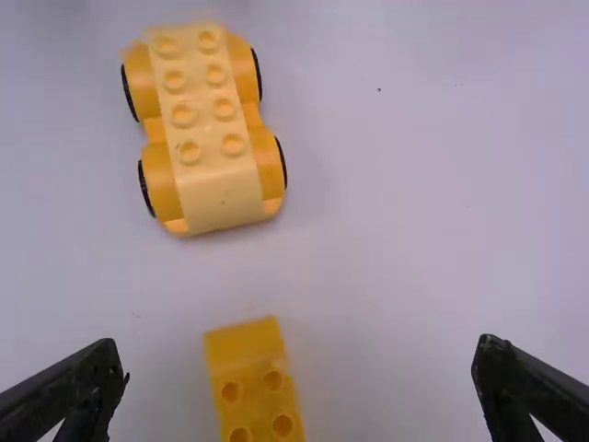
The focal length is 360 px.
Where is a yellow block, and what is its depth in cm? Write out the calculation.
Position in the image: (253, 381)
Opposite edges: (212, 393), (292, 378)
Size in pixels = sqrt((292 - 212)**2 + (393 - 378)**2) = 81 px
True size ~ 3.0 cm
Depth = focal length * true size / size in pixels = 360 * 3.0 / 81 = 13.3 cm
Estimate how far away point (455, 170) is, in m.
0.20
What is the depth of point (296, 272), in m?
0.17
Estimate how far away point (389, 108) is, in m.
0.20
